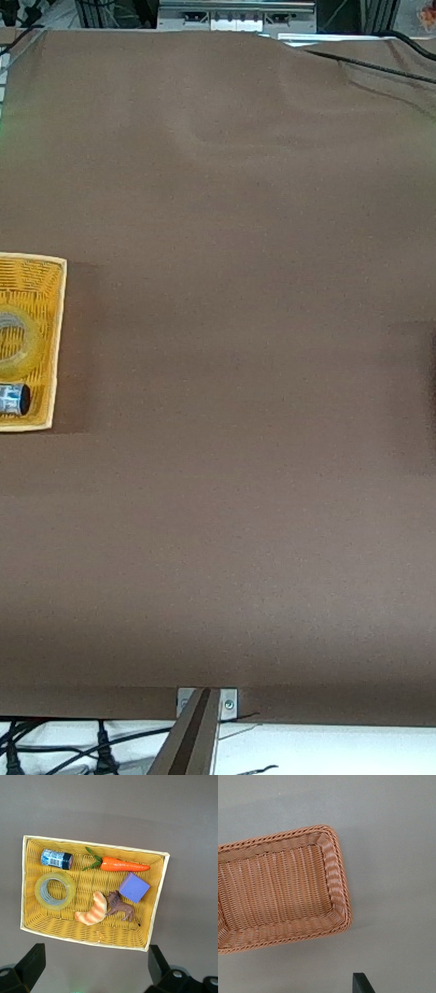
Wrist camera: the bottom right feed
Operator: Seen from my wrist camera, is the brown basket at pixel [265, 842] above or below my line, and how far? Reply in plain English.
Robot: A correction of 5.4 inches up.
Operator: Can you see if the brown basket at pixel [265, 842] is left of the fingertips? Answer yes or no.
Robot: yes
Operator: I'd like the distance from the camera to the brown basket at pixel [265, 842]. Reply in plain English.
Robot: I'd estimate 19.0 inches.
